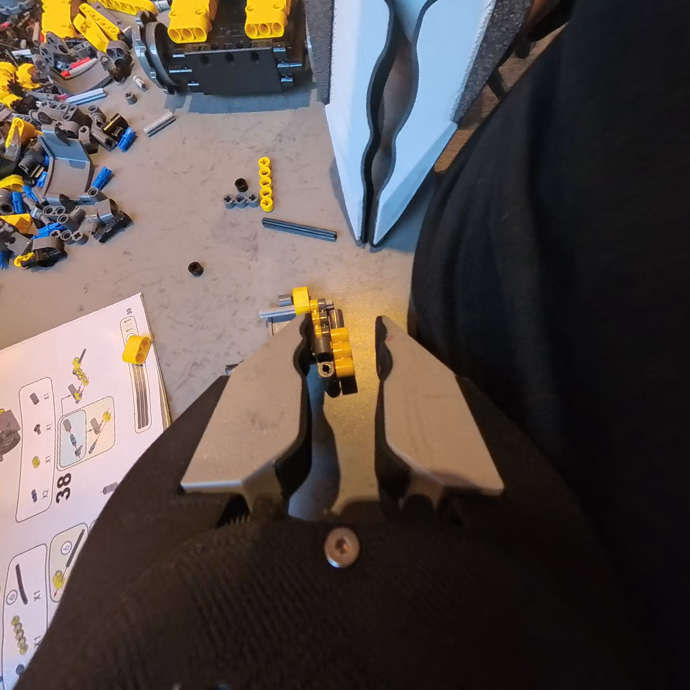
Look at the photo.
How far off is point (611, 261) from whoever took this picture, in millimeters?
71 mm

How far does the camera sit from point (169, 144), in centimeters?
20.3 cm

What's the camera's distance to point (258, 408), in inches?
3.2 in

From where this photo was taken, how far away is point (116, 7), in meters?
0.244 m

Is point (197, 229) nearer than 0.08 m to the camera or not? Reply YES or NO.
NO

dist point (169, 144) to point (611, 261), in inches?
10.2 in

